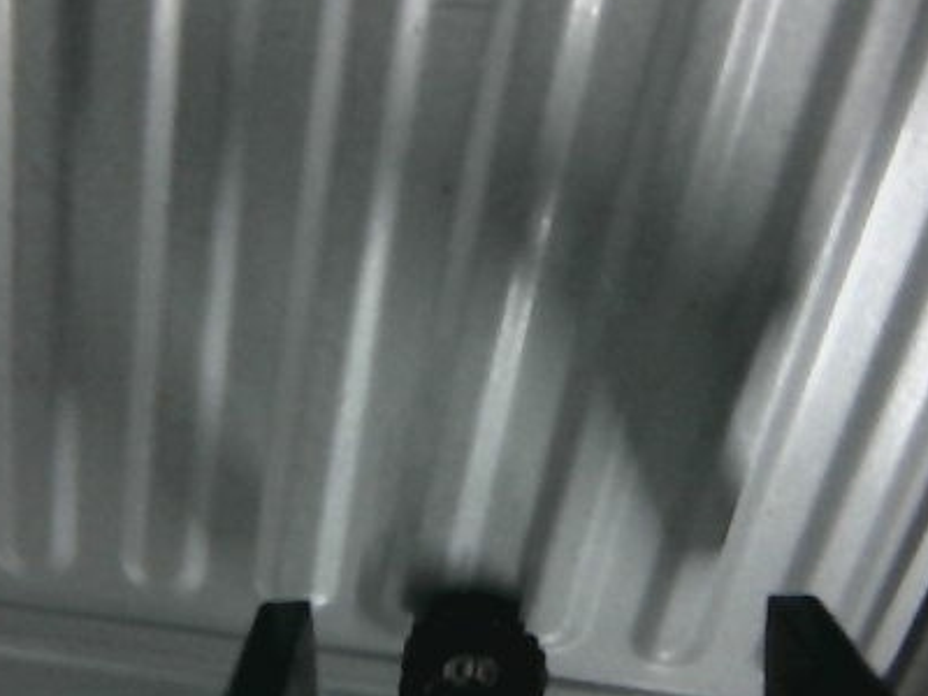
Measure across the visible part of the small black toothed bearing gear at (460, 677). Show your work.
Real size: about 2.1 cm
Edge pixels: (402, 677), (546, 677)
Apparent size = 546 - 402 = 144 px
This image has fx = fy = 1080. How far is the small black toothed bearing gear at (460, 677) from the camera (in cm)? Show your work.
Distance = focal length * real size / apparent size = 1080 * 2.1 / 144 = 15.8 cm
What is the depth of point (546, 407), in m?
0.15
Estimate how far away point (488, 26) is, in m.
0.13
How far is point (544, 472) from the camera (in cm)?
16.0
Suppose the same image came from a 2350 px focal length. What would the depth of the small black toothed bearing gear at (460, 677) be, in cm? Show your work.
Distance = focal length * real size / apparent size = 2350 * 2.1 / 144 = 34.3 cm
